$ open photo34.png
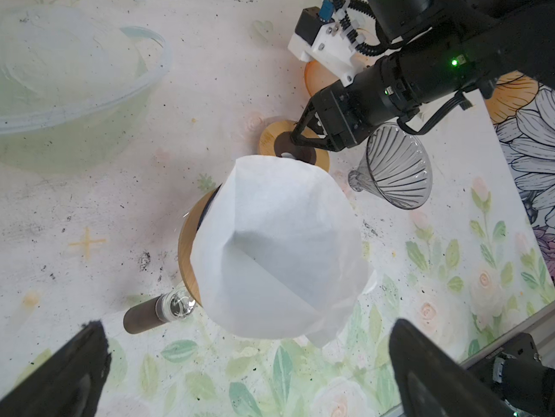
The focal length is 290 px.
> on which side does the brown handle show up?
left
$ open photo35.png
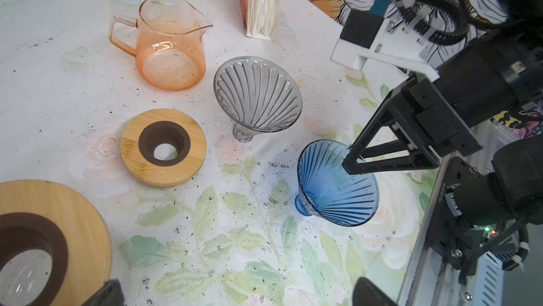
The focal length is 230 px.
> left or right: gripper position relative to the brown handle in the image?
right
